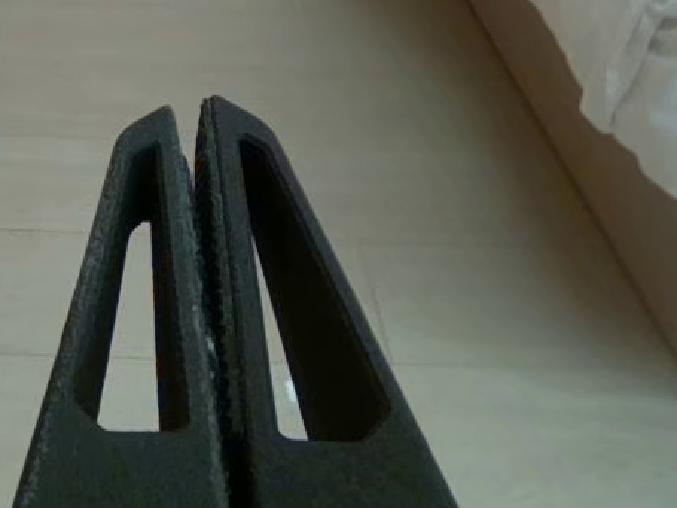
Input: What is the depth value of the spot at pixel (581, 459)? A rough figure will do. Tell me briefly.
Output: Estimated at 1.02 m.
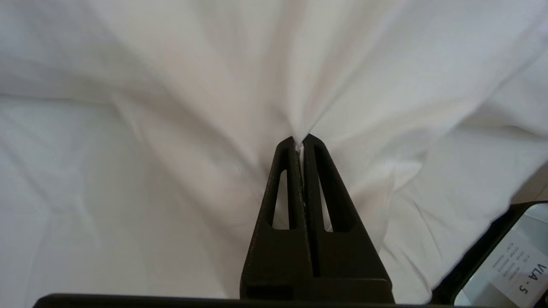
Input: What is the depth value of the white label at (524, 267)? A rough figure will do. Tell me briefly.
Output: Estimated at 0.47 m.
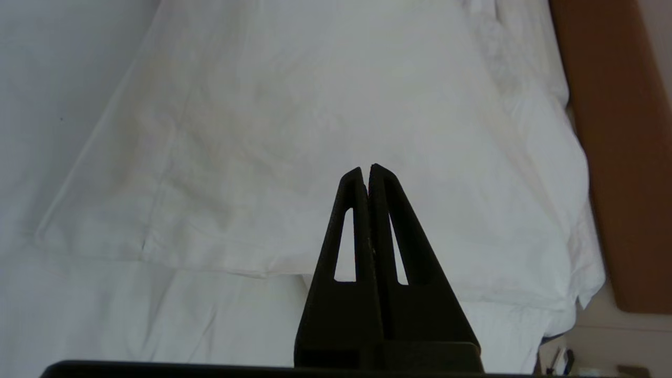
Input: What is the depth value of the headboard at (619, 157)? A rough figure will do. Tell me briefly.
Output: Estimated at 1.32 m.
